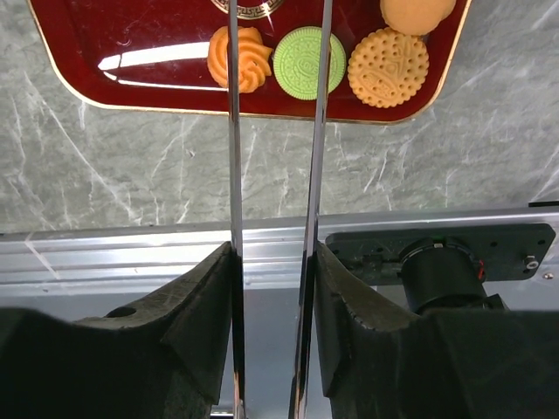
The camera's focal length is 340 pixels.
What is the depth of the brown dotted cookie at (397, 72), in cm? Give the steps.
Real size ≈ 4.8 cm
Endpoints: (350, 58), (423, 80)
Apparent size = √((423 - 350)² + (80 - 58)²) = 76 px
Distance = focal length · real size / apparent size = 340 · 4.8 / 76 = 21.5 cm
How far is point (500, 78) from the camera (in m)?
0.222
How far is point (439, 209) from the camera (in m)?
0.295
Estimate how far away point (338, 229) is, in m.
0.316
